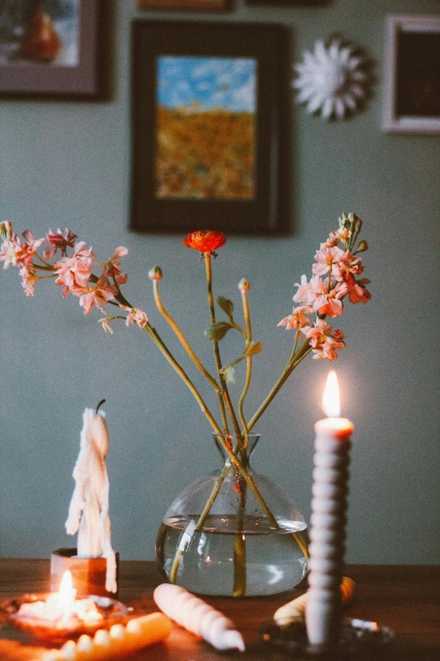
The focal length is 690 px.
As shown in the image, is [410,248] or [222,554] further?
[410,248]

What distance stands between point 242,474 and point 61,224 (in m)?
0.73

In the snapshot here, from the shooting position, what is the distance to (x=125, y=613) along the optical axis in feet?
2.55

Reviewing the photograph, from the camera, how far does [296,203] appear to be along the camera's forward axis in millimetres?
1414

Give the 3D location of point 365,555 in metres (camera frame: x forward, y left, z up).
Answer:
(1.39, -0.29, -0.45)

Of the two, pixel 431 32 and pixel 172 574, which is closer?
pixel 172 574

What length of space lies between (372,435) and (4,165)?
93cm

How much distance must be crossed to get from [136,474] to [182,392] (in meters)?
0.19

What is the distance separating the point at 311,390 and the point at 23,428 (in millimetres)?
584

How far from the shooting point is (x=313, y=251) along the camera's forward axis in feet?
4.64

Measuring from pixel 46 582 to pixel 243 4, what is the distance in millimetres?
1144

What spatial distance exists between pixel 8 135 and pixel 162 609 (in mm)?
996

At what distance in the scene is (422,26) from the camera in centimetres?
141

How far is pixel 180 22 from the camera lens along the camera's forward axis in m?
1.39

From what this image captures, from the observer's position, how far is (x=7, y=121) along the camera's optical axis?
1.40 metres

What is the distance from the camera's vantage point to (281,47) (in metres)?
1.41

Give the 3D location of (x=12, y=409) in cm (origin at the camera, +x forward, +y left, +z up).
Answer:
(139, 42, -16)

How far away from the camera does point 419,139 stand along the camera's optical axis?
56.1 inches

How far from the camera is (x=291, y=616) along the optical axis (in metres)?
0.73

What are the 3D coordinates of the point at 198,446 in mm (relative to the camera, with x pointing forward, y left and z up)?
(1392, 43, -232)
